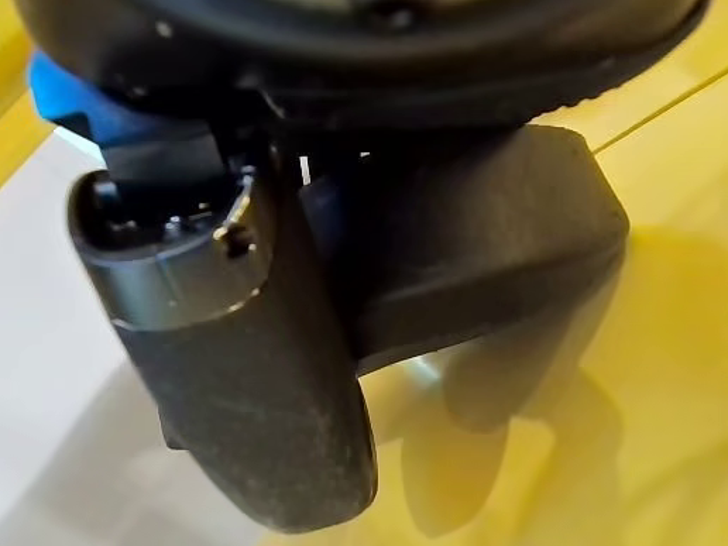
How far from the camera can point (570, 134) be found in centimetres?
10.2

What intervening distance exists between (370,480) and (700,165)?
108 millimetres

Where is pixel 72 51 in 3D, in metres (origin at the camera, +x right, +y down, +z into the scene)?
(-0.034, -0.026, 0.049)

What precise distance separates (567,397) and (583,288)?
1.03 inches

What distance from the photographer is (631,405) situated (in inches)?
3.59

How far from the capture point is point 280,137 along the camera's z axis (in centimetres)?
6.1

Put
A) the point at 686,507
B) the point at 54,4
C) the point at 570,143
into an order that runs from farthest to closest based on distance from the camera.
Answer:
1. the point at 570,143
2. the point at 686,507
3. the point at 54,4

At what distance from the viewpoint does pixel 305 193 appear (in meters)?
0.09

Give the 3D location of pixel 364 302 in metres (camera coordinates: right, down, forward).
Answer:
(0.000, 0.006, 0.080)

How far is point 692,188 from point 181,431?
0.405ft

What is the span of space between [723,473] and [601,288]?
47 millimetres

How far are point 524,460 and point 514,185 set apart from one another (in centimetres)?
6.5

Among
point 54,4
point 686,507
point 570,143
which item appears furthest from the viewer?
point 570,143

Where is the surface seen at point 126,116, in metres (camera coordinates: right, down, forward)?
(-0.031, -0.021, 0.055)

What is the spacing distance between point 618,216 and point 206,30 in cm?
9.6

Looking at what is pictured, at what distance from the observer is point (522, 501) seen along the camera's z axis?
9.8cm

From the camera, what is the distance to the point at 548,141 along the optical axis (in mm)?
96

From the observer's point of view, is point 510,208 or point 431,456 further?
point 431,456

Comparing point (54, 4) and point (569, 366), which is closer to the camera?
point (54, 4)

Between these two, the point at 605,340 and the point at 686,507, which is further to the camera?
the point at 605,340

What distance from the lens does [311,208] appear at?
8.5 cm

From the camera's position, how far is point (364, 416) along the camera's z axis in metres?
0.08

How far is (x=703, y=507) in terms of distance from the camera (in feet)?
0.24
